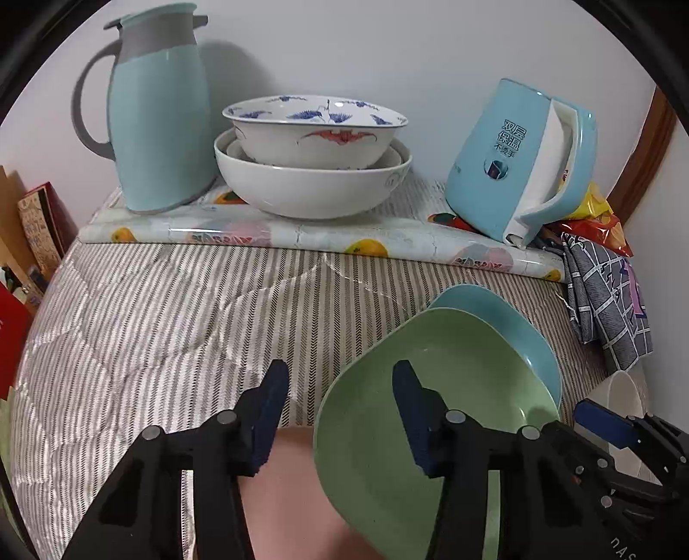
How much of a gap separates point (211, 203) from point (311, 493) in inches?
11.16

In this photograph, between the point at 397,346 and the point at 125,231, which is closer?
the point at 397,346

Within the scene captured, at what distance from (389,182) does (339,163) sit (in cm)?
4.3

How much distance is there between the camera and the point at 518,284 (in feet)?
0.839

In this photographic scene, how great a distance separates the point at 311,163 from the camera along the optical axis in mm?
182

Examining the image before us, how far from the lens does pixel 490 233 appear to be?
274 mm

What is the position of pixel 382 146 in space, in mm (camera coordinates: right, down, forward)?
(36, -132, 199)

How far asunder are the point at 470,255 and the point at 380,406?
0.588 ft

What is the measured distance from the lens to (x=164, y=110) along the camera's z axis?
16.1cm

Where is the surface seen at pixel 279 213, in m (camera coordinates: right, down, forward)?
(-0.052, -0.073, 0.212)

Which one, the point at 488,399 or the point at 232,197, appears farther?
the point at 232,197

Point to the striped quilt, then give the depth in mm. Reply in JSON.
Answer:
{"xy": [164, 327], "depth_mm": 171}

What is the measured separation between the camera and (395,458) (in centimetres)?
11.4

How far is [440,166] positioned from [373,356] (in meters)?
0.354

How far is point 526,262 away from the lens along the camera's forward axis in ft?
0.793

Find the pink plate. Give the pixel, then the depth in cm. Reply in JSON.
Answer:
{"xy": [293, 495], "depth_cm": 11.8}

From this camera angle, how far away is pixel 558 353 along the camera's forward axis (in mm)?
209

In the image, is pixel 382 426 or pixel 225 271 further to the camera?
pixel 225 271

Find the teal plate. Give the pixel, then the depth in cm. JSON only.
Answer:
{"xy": [507, 318], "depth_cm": 19.3}

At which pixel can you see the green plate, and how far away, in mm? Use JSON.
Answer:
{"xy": [473, 373], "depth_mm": 143}

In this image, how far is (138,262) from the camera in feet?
0.655
